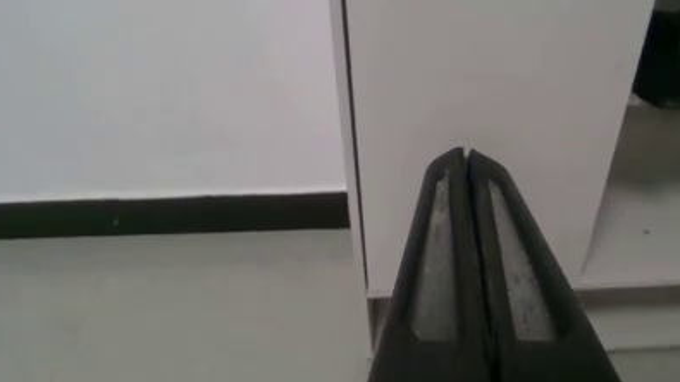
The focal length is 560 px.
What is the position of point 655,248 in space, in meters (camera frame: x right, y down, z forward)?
(0.401, 0.074, 0.671)

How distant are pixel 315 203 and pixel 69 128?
36.2 centimetres

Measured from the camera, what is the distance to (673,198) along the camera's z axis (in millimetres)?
728

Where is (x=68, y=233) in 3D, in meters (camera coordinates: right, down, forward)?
(-0.426, 0.068, 0.964)

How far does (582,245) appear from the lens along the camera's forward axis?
592mm

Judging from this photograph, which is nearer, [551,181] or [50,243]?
[551,181]

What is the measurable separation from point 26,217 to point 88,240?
92 millimetres

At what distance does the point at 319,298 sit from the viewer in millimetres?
845

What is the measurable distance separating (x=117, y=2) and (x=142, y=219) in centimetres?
34.7

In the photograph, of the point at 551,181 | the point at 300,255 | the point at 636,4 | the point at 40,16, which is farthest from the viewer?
the point at 300,255

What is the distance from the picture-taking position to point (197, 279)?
892mm

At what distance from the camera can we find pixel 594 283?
0.639 m

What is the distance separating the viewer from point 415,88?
470 mm

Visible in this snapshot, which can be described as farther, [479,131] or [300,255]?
[300,255]

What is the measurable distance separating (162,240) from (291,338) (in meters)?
0.296

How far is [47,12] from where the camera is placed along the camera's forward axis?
751mm

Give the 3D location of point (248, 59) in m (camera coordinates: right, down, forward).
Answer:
(-0.118, -0.174, 0.774)

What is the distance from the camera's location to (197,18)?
742mm

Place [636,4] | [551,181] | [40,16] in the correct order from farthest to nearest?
[40,16]
[551,181]
[636,4]

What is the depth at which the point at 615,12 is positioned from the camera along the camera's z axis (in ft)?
1.397

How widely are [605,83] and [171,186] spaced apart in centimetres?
66.6

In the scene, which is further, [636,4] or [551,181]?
[551,181]

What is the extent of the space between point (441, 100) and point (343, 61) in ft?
0.302
